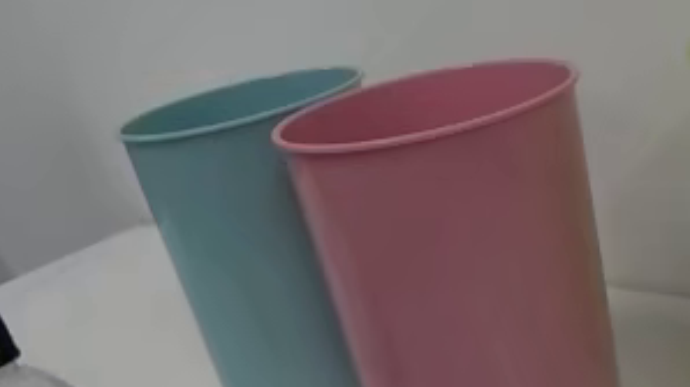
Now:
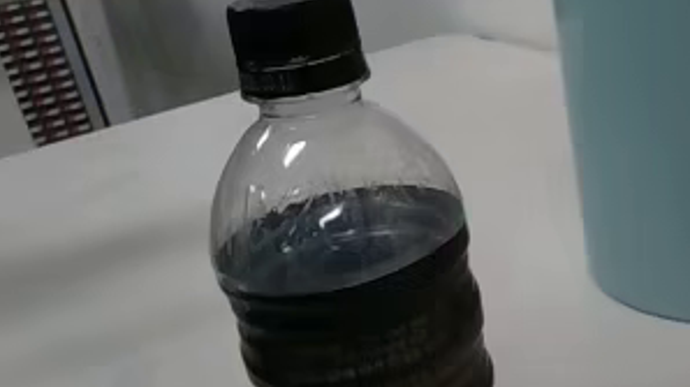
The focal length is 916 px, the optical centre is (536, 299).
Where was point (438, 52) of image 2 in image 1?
[133, 244]
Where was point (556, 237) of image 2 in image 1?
out of view
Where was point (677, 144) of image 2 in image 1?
[257, 332]
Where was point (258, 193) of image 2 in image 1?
out of view
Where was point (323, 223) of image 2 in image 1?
out of view
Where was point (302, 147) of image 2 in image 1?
out of view
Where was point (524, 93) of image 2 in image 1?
hidden
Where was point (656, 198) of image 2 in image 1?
[254, 366]
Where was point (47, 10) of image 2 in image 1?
out of view
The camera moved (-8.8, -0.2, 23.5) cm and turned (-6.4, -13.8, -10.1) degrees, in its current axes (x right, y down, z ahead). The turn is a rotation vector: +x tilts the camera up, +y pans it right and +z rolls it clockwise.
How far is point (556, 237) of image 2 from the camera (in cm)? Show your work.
In image 1: out of view, so can't triangulate
Depth by eye ≈ 51.7 cm
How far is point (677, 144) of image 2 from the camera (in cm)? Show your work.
In image 1: (257, 332)
Lens distortion: small
With the camera's turn undone = (257, 332) rotated by (6.4, 13.8, 10.1) degrees = (492, 202)
Shift in x = 492 - 677 = -185 px
Pixels from centre = 492 - 536 = -44 px
Depth = (focal length × move right - pixels from centre × move ahead) / shift = (916 × (-8.8) - (-44) × 23.5) / (-185) = (-8060.8 - (-1034)) / (-185) = -7026.8 / (-185) = 38.0 cm
